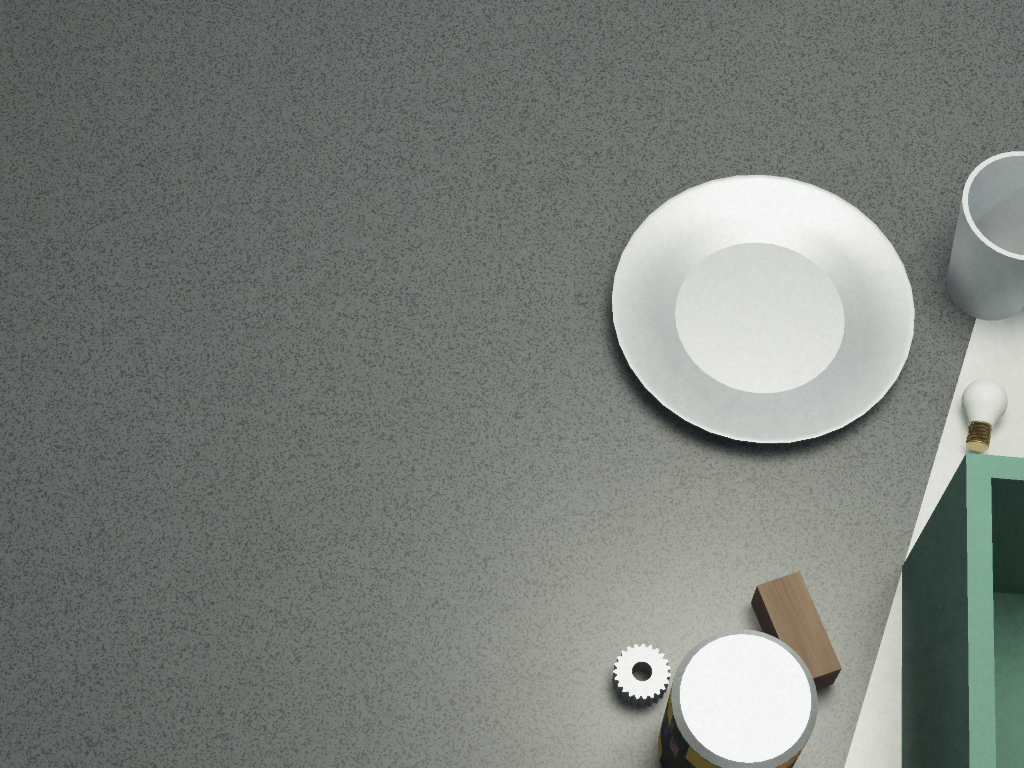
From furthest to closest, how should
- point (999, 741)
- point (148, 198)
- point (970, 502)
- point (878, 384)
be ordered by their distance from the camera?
point (148, 198) → point (878, 384) → point (999, 741) → point (970, 502)

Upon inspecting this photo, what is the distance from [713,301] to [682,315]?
0.86 inches

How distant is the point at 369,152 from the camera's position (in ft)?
3.90

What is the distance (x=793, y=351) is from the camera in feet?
3.68

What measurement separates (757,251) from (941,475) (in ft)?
0.60

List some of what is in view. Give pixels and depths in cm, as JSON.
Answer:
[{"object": "can", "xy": [738, 705], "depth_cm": 92.2}, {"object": "plate", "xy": [763, 308], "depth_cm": 113.5}]

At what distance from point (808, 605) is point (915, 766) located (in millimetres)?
106

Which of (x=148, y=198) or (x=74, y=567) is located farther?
(x=148, y=198)

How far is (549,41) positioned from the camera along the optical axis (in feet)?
4.02

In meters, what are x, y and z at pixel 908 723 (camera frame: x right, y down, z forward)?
(0.218, 0.186, 1.007)

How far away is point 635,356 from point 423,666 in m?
0.23

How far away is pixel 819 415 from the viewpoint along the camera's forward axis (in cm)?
109.2

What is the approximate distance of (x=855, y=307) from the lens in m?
1.13

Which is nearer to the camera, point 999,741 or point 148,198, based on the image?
point 999,741

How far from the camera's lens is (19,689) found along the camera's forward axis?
104.0 cm

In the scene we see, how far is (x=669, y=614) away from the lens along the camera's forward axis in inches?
41.61

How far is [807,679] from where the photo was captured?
0.93 meters

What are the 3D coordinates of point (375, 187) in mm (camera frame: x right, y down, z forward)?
(-88, -126, 1178)
